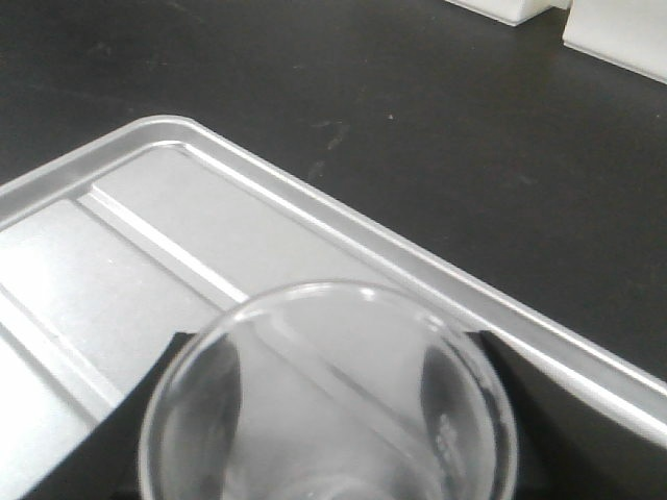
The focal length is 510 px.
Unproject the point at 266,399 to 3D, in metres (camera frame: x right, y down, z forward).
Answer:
(-0.015, 0.038, 0.117)

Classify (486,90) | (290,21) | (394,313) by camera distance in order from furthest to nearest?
(290,21), (486,90), (394,313)

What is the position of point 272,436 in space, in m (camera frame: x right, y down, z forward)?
(-0.014, 0.046, 0.116)

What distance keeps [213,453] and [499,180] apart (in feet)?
0.52

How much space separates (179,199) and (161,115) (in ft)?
0.16

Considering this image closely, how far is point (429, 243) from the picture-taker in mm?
180

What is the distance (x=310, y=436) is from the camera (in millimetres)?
125

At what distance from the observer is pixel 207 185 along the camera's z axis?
0.595 feet

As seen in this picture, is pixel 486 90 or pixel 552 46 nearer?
pixel 486 90

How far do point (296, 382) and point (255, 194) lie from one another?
7.6cm

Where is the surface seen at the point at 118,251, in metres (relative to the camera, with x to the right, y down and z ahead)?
(-0.064, 0.006, 0.155)

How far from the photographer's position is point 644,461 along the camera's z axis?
6.7 centimetres

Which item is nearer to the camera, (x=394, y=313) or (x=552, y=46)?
(x=394, y=313)

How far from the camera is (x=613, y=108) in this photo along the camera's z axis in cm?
26.1

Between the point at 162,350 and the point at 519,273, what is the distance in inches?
4.53

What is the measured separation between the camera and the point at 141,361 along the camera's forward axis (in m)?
0.13

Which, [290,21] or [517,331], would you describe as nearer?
[517,331]

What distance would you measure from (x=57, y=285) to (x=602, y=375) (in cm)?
15.1

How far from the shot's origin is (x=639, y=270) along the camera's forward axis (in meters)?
0.18

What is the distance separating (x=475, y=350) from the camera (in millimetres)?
103

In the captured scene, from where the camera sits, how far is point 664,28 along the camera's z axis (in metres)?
0.25

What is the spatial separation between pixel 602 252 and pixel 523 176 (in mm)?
45

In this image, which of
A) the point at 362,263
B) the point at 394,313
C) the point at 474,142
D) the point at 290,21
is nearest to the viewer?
the point at 394,313
